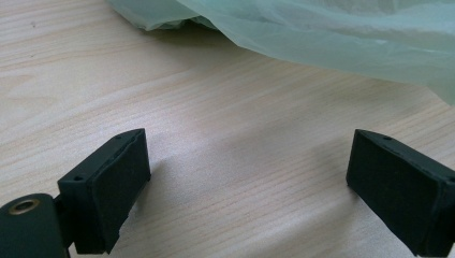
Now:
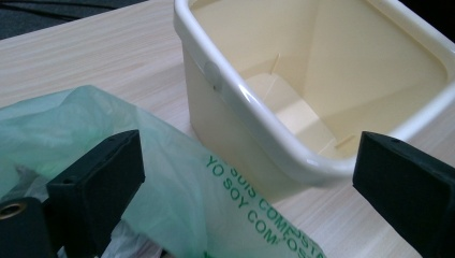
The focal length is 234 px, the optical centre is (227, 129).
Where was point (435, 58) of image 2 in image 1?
out of view
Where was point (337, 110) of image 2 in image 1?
out of view
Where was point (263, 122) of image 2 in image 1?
out of view
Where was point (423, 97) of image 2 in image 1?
out of view
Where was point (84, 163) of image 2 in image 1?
on the gripper
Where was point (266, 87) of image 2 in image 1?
out of view
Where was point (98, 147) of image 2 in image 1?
on the gripper
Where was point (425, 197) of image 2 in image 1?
on the gripper
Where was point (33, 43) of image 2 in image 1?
out of view
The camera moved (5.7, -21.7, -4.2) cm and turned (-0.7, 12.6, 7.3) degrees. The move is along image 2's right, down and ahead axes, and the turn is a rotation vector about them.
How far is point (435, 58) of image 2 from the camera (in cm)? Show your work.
In image 1: out of view, so can't triangulate
Depth ~ 16.5 cm
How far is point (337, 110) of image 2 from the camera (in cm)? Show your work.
In image 1: out of view, so can't triangulate
Depth ~ 26.3 cm
